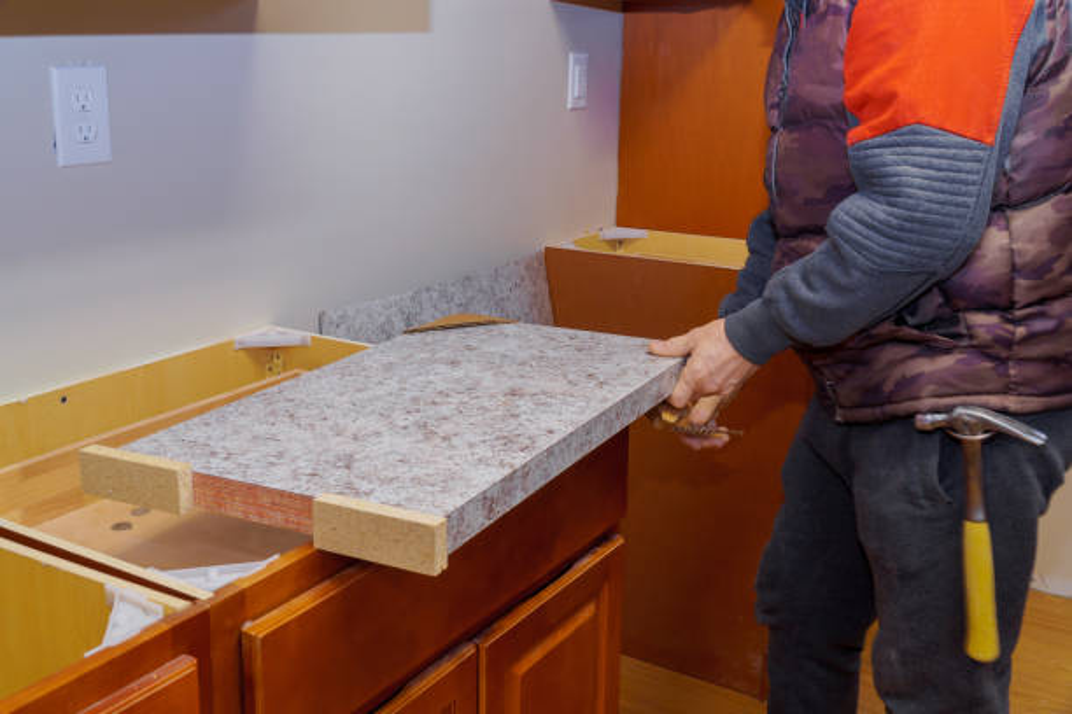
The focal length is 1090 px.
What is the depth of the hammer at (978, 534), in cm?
111.4
